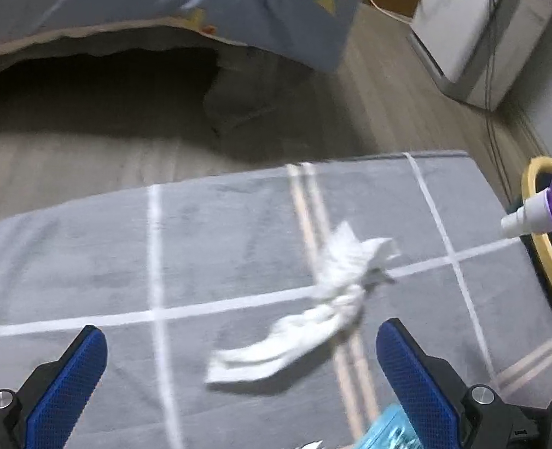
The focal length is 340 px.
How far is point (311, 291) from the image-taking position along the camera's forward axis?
236 mm

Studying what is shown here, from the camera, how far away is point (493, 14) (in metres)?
0.617

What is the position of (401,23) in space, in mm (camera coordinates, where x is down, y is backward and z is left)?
(-826, -1152, -538)

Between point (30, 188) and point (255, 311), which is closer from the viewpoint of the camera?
point (255, 311)

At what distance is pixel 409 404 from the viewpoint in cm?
8.3

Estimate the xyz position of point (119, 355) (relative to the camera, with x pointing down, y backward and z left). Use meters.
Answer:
(0.084, -0.187, 0.099)

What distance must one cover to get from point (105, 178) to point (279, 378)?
18.45 inches

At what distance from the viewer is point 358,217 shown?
0.275 m

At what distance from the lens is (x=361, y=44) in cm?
94.2

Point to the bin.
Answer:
(540,169)

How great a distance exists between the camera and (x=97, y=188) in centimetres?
50.7

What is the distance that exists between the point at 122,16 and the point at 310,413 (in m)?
0.571

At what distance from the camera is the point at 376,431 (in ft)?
0.607

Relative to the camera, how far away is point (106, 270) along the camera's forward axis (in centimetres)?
21.4

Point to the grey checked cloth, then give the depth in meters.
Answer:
(78, 254), 0.215 meters

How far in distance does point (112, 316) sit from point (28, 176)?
477 mm

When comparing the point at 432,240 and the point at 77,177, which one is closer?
the point at 432,240

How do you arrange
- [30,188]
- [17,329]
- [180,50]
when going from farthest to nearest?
[180,50] > [30,188] > [17,329]

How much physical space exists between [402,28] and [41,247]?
1401 millimetres
